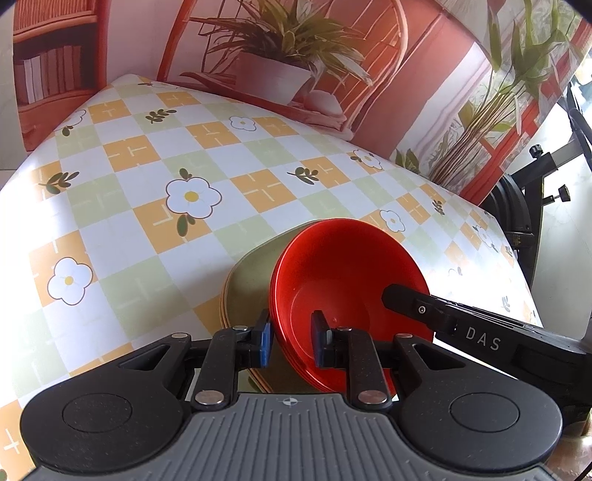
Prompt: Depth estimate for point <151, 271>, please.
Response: 7.8 in

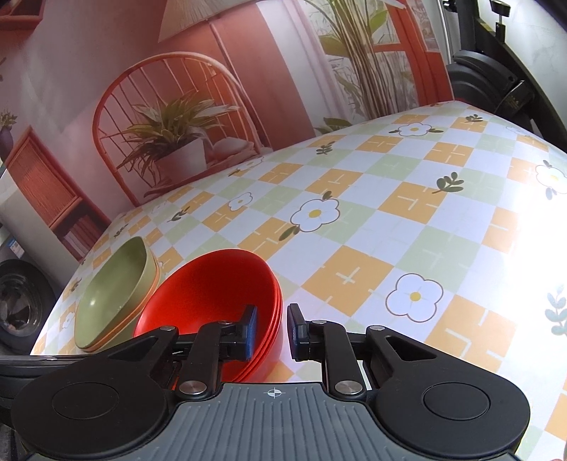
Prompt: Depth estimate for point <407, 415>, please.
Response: 1.7 in

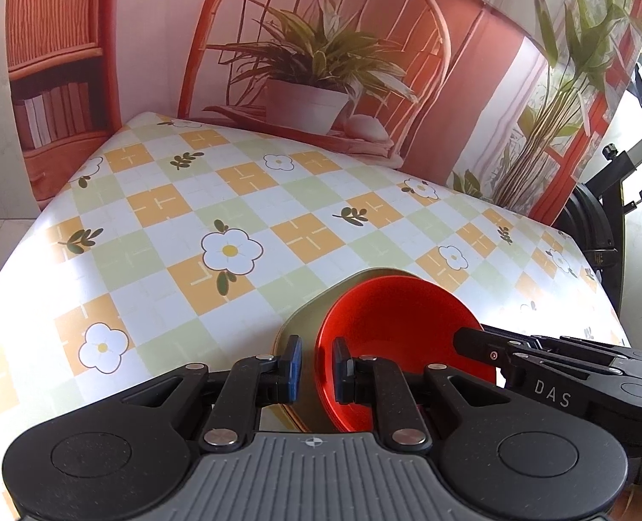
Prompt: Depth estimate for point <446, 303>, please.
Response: 7.6 in

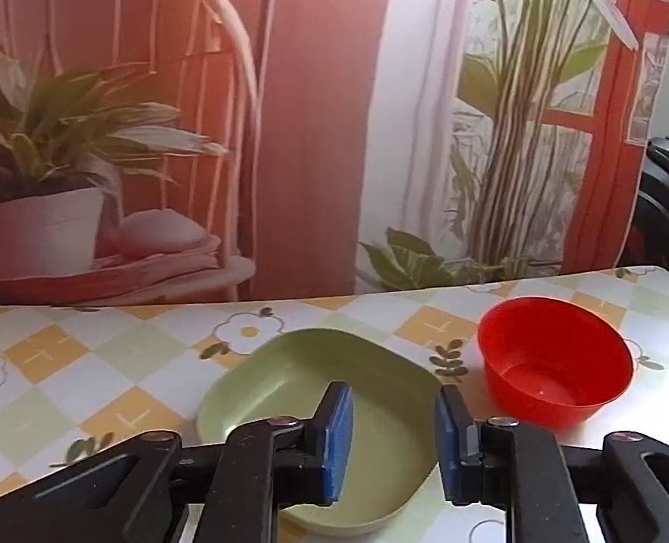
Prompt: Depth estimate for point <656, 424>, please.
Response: 14.6 in

